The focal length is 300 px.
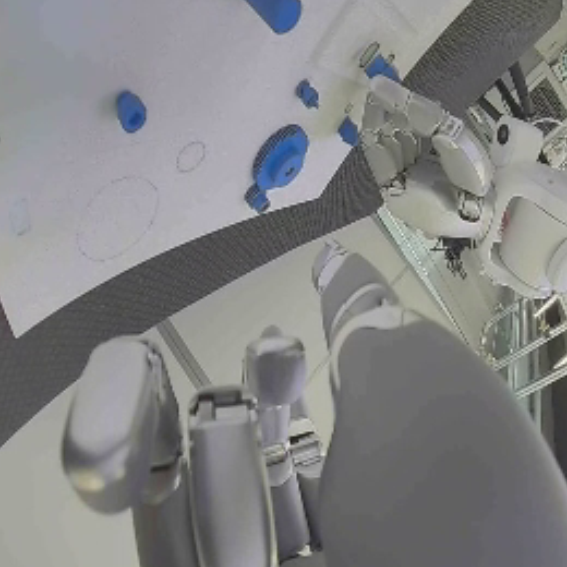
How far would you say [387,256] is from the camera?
1.372 metres

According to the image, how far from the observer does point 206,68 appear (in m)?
0.174

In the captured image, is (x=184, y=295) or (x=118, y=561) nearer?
(x=184, y=295)

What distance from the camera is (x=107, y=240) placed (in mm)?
216

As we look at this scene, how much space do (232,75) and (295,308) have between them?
119.8 cm

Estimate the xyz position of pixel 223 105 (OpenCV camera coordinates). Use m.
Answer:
(-0.047, -0.103, 0.208)

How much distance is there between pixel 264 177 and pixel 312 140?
0.244 ft

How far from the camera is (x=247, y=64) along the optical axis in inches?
7.59

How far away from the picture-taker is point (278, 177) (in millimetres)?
295

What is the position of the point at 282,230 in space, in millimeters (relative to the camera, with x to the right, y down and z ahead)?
(-3, -67, 474)

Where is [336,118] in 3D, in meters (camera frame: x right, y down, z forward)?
(0.052, -0.151, 0.320)

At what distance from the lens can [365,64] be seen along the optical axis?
0.829ft

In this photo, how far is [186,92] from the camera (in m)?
0.178

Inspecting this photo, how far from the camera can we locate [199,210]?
283mm

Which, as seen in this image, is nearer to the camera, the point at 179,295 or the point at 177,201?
the point at 177,201

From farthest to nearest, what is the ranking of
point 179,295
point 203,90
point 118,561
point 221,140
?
point 118,561
point 179,295
point 221,140
point 203,90

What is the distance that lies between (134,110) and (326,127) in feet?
0.761

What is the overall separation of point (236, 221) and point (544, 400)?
279.3 centimetres

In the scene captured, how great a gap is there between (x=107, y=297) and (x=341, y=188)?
384 mm

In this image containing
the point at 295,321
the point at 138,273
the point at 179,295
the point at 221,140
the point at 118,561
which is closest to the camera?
the point at 221,140

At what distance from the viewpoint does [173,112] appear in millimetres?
183

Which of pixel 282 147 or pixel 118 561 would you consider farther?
pixel 118 561

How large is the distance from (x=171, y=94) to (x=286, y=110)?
0.380ft
